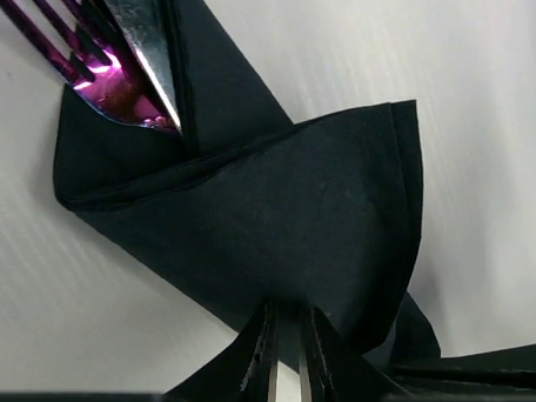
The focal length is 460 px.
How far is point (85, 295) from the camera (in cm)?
14.8
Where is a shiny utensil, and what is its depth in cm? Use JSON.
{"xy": [104, 72], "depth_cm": 13.4}
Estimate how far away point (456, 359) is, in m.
0.18
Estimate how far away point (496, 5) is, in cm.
21.4
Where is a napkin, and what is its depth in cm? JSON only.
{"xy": [253, 209], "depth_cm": 15.5}
